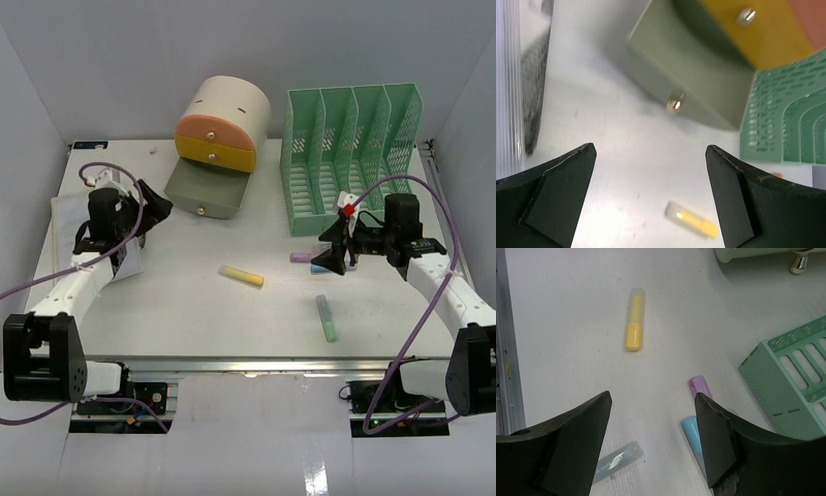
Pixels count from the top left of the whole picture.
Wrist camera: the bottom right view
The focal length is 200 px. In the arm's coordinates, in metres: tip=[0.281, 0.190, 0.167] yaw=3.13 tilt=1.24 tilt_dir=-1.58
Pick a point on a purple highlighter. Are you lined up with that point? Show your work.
Purple highlighter: at (700, 386)
Going straight down, the gripper lands at: (659, 423)
Offset right in the image ≈ 0.057 m
Offset up in the image ≈ 0.049 m
Image right, in the arm's axes = (cos(yaw), sin(yaw)) = (cos(3.13), sin(3.13)) = (-1.000, 0.012)
Image up, in the arm's axes = (-sin(yaw), cos(yaw)) = (-0.012, -1.000)
Move = offset right · image right + offset up · image up = 0.057 · (-1.000, 0.012) + 0.049 · (-0.012, -1.000) = (-0.058, -0.048) m
New position = tip + move = (0.281, 0.190) + (-0.058, -0.048) = (0.223, 0.142) m
Distance to move = √((-0.058)² + (-0.048)²) = 0.075 m
Lined up (within 0.02 m)? 0.075 ≥ 0.02, so no
